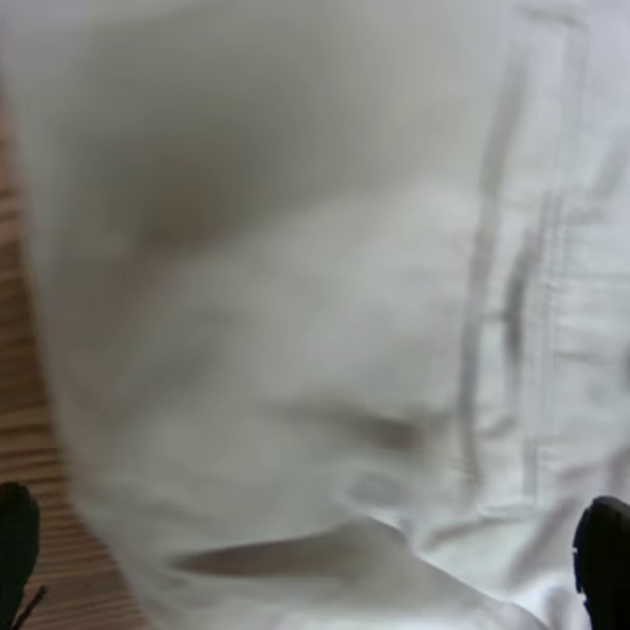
Before grasping the beige cloth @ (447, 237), what lateral and vertical alignment move is needed in inches? Roughly is fine.
2 inches to the right, 0 inches up.
Would the beige cloth remain out ahead of the end effector after it moves 10 inches forward? Answer yes or no.
No.
